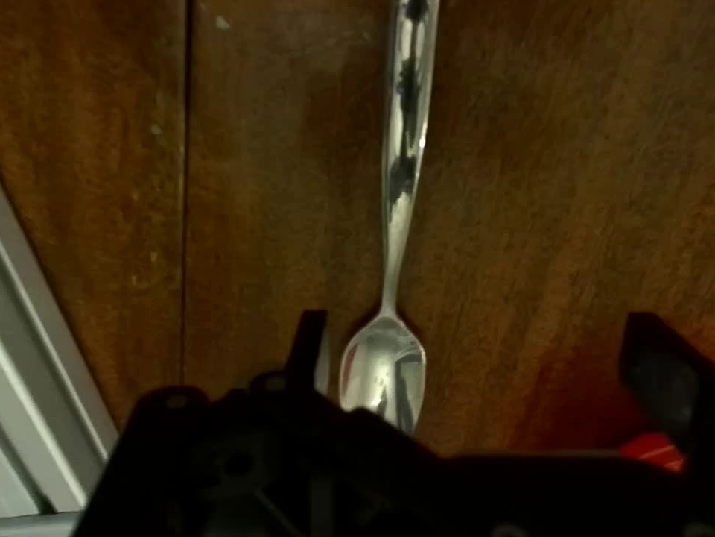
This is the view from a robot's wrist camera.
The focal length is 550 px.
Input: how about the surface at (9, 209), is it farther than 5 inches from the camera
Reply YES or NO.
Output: YES
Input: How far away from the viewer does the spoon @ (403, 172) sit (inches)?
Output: The range from the camera to the spoon @ (403, 172) is 7.9 inches.
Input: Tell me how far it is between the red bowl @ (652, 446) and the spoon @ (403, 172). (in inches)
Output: Measured point to point, the red bowl @ (652, 446) and the spoon @ (403, 172) are 6.9 inches apart.
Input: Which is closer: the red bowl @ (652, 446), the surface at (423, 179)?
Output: Of the red bowl @ (652, 446) and the surface at (423, 179), the shallower in depth is the surface at (423, 179).
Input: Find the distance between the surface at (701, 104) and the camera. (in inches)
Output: The surface at (701, 104) appears at a camera distance of 7.7 inches.
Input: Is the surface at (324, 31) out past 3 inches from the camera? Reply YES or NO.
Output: YES
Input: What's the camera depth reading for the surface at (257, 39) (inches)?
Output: From where the picture was taken, the surface at (257, 39) is about 7.5 inches away.
